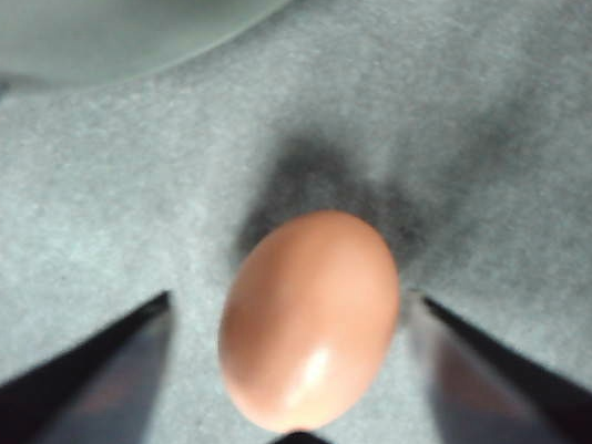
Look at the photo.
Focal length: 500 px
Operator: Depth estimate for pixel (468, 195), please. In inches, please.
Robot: 5 in
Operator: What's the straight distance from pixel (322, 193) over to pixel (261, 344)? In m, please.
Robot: 0.05 m
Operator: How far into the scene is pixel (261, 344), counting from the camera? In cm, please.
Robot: 12 cm
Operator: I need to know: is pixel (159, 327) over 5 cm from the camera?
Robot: Yes
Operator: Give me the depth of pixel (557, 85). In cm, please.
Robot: 13 cm
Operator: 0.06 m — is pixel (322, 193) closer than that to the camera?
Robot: No
